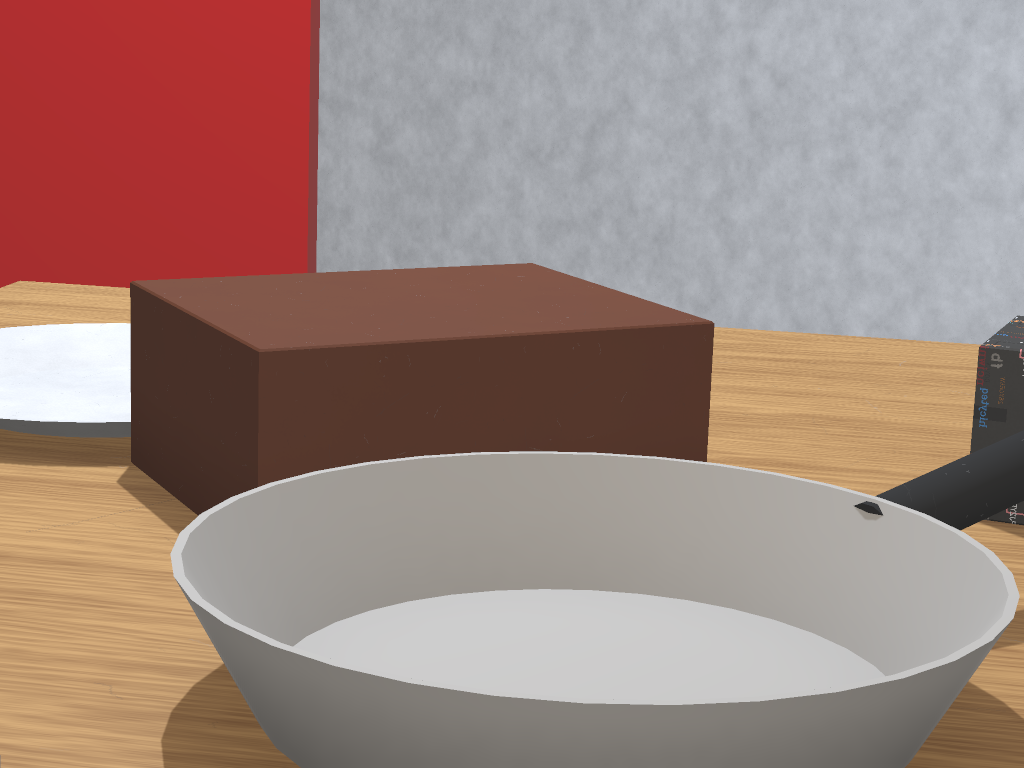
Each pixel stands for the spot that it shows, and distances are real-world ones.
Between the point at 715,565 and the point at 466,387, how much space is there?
0.119 metres

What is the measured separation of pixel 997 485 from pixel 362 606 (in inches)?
8.41

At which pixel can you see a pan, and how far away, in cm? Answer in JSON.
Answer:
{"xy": [601, 610], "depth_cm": 66.7}

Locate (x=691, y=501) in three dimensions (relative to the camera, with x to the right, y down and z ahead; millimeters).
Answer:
(61, 40, 692)

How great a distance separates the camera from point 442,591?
2.221 feet

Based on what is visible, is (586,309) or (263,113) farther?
(263,113)

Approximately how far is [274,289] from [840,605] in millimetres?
285

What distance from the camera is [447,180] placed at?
15.318ft

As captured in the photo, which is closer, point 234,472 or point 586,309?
point 234,472

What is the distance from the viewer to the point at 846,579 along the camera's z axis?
25.66 inches

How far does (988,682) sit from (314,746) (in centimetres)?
22.1

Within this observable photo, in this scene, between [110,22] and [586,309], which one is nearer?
[586,309]

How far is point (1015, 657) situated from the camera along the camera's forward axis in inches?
25.53

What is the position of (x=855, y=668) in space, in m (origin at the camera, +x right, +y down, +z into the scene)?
(0.104, 0.087, 0.621)

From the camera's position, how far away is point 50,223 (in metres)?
2.444

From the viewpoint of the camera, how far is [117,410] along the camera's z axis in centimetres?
92.2

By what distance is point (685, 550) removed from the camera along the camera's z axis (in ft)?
2.254

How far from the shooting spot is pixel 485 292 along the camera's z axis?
831mm
